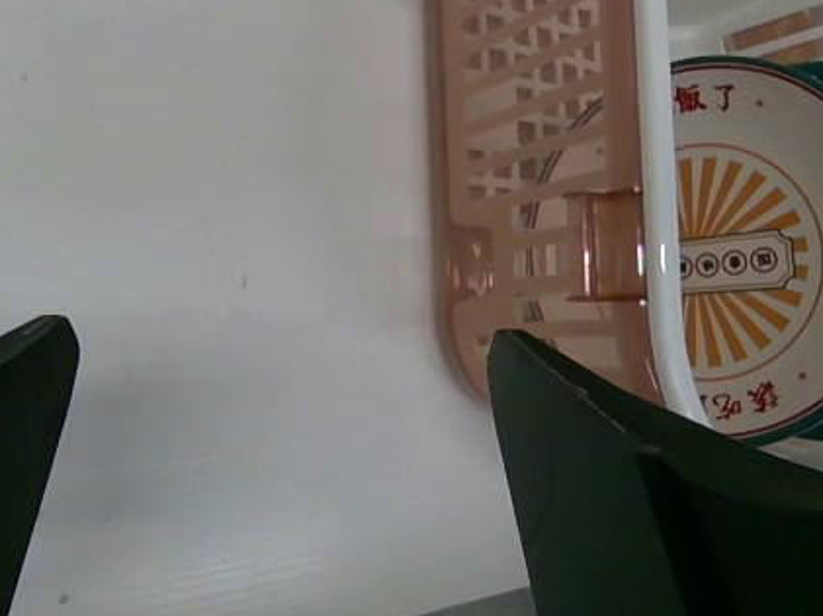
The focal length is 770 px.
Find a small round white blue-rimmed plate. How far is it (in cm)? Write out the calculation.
Position in the image: (792, 190)
Edge pixels: (791, 72), (805, 429)
Size in the image = √((805 - 791)² + (429 - 72)²) = 357 px
True size ≈ 16.3 cm
Distance from the camera = focal length × true size / size in the image = 770 × 16.3 / 357 = 35.2 cm
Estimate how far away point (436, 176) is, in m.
0.45
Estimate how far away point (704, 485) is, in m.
0.07
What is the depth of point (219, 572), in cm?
36.3
